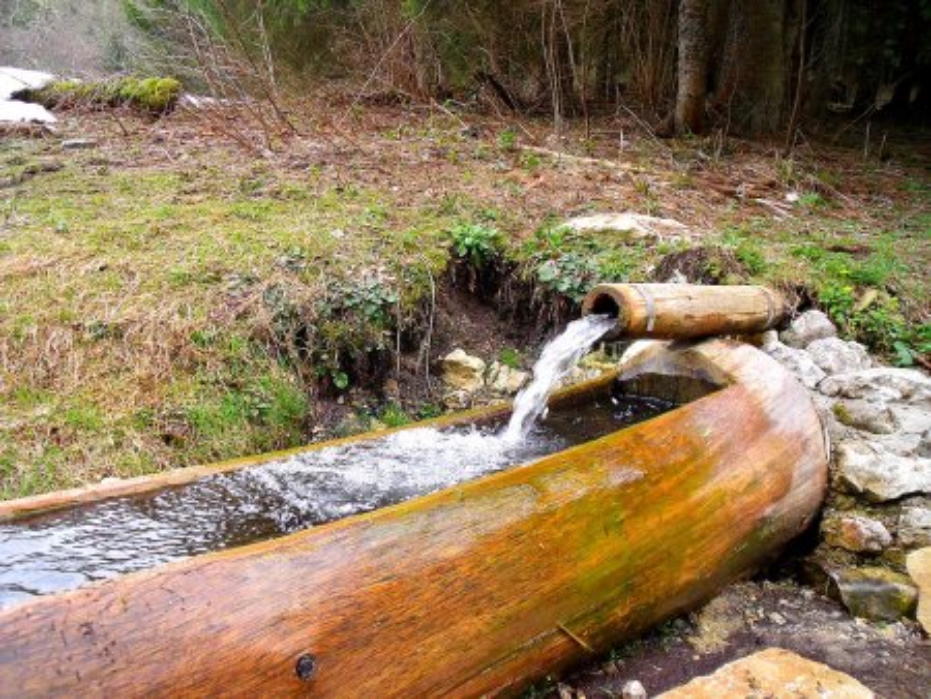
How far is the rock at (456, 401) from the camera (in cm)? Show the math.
Edge pixels: (443, 400), (471, 400)
Real size ~ 18.1 cm
Size in pixels = 471 - 443 = 28 px
Focal length ~ 710 px
Depth = focal length * real size / size in pixels = 710 * 18.1 / 28 = 459.0 cm
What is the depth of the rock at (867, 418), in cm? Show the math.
Edge pixels: (831, 408), (895, 424)
Real size ~ 29.9 cm
Size in pixels = sqrt((895 - 831)**2 + (424 - 408)**2) = 66 px
Depth = focal length * real size / size in pixels = 710 * 29.9 / 66 = 321.7 cm
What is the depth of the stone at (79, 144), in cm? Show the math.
Edge pixels: (60, 144), (98, 143)
Real size ~ 41.2 cm
Size in pixels = sqrt((98 - 60)**2 + (144 - 143)**2) = 38 px
Depth = focal length * real size / size in pixels = 710 * 41.2 / 38 = 769.8 cm
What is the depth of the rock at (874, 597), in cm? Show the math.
Edge pixels: (836, 593), (917, 593)
Real size ~ 30.0 cm
Size in pixels = 917 - 836 = 81 px
Depth = focal length * real size / size in pixels = 710 * 30.0 / 81 = 263.0 cm
